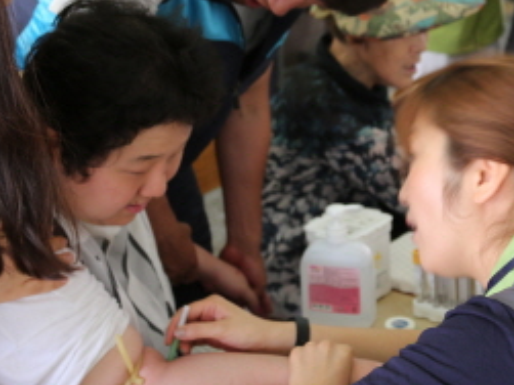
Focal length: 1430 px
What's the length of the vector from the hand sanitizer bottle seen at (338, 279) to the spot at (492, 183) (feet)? Estimated: 2.1 feet.
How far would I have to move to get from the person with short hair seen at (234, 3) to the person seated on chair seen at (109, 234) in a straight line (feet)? Somewhere around 1.7 feet.
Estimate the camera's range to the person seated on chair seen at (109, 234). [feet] Looks like 6.6 feet.
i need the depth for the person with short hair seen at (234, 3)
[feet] It's roughly 7.7 feet from the lens.
